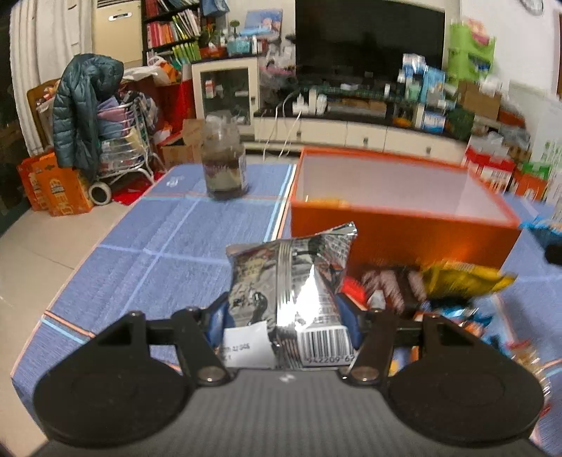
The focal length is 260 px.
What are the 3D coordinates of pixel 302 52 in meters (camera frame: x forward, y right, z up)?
(1.477, 0.089, 1.240)

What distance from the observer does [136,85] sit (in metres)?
1.180

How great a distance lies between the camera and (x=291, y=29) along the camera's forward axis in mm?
1613

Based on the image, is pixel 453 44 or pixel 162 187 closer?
pixel 162 187

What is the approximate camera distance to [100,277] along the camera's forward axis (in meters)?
0.305

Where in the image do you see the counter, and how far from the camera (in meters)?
(157, 252), 0.349 meters

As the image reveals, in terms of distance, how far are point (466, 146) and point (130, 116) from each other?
1937 mm

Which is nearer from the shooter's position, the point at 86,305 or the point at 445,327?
the point at 445,327

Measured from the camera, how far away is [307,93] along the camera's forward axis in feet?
4.766

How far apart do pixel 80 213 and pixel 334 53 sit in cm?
191.5

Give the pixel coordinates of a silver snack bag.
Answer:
(291, 281)

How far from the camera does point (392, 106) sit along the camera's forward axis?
145.3 centimetres

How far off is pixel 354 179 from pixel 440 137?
133.0 centimetres

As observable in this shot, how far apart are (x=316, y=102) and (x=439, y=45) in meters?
0.988

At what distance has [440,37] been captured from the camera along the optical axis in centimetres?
114.6

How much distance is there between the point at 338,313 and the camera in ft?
0.382

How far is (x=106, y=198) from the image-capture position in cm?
122.5

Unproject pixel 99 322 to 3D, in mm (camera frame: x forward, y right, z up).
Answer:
(245, -234, -108)

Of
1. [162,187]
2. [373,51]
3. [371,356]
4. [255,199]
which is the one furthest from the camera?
[373,51]
